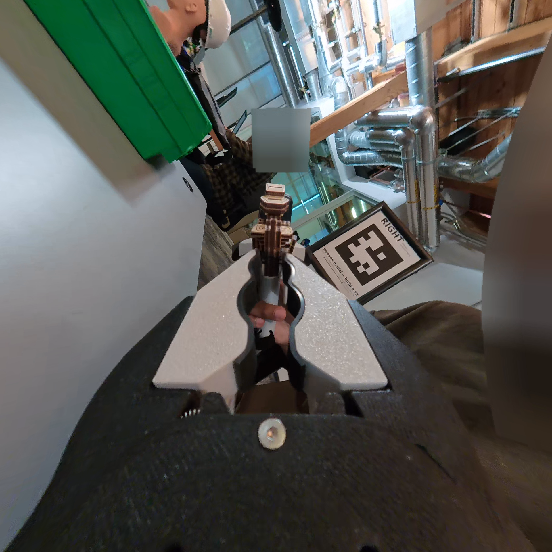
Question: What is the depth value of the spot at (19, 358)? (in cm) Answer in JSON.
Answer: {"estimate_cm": 8.9}

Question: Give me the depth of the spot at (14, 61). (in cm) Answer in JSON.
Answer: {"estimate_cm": 17.4}

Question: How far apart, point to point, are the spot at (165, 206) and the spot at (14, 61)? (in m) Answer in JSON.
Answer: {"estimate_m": 0.157}

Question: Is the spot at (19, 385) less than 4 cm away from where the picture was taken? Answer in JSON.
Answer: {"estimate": false}

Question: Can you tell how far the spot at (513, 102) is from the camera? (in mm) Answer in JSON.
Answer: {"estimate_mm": 2171}

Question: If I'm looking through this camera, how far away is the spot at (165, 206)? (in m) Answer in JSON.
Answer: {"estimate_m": 0.306}

